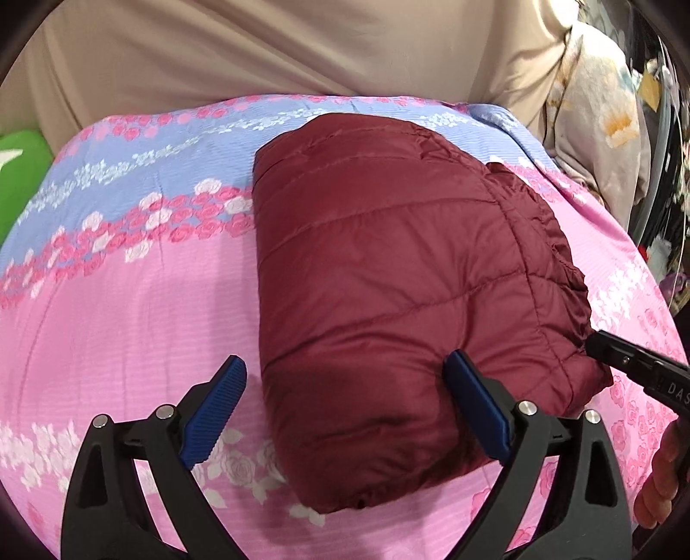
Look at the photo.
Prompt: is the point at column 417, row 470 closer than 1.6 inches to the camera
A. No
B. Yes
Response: A. No

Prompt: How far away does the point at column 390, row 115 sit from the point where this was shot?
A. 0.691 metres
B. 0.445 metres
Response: B. 0.445 metres

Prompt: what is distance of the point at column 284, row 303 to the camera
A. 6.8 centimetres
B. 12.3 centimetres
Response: B. 12.3 centimetres

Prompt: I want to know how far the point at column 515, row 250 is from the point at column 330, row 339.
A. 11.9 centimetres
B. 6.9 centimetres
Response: A. 11.9 centimetres

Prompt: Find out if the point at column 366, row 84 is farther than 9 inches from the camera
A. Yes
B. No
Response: A. Yes

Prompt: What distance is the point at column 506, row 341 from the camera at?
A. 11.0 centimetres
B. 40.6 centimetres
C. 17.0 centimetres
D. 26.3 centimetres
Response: A. 11.0 centimetres

